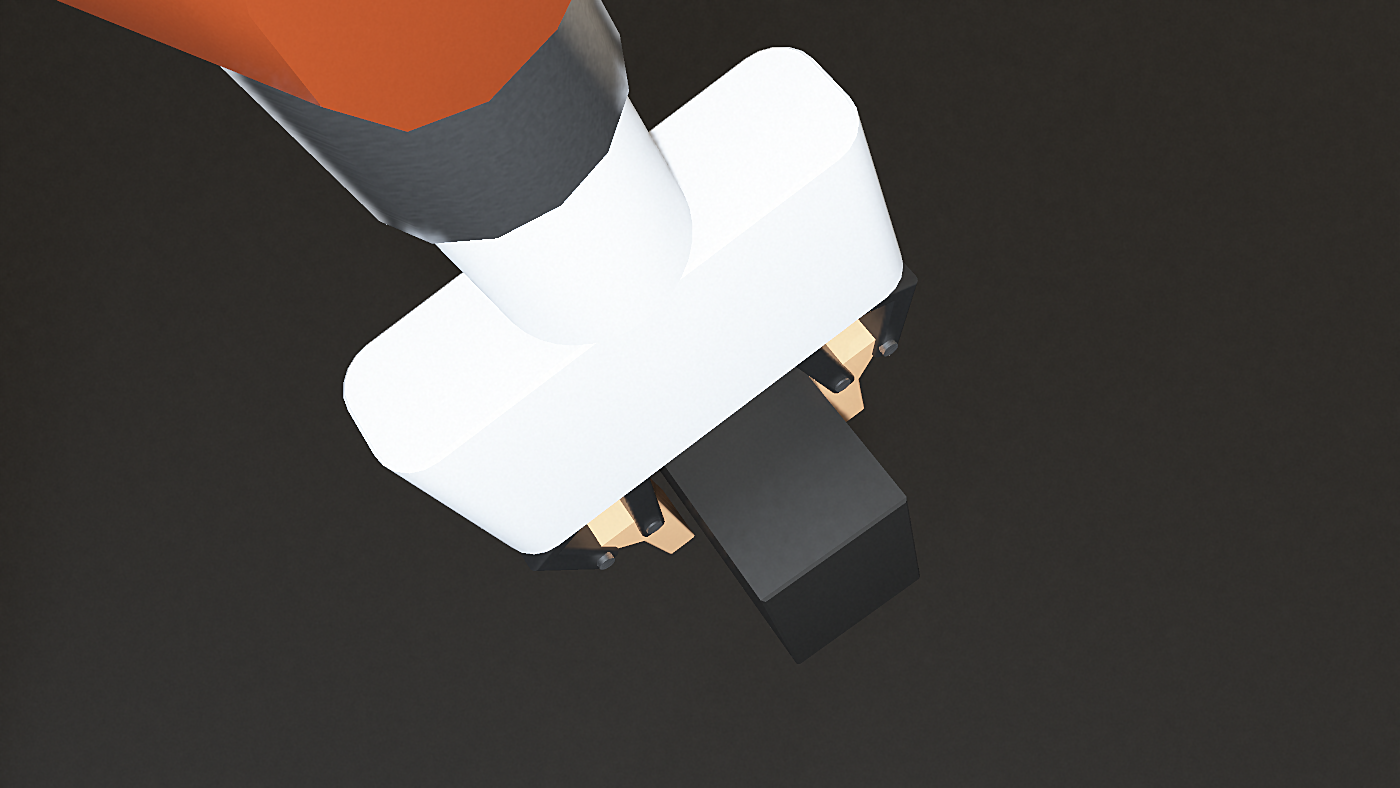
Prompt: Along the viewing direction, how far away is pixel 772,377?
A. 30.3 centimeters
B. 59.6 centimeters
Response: A.

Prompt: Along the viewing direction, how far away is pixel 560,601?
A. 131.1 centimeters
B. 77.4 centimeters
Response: B.

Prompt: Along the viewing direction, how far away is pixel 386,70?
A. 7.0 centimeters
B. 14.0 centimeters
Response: B.

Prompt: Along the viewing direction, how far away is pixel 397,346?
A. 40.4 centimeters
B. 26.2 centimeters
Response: B.

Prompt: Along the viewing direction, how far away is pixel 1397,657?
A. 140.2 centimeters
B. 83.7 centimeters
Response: B.

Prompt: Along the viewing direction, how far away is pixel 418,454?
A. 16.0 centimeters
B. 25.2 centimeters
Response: B.

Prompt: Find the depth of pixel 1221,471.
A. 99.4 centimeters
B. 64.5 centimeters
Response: A.

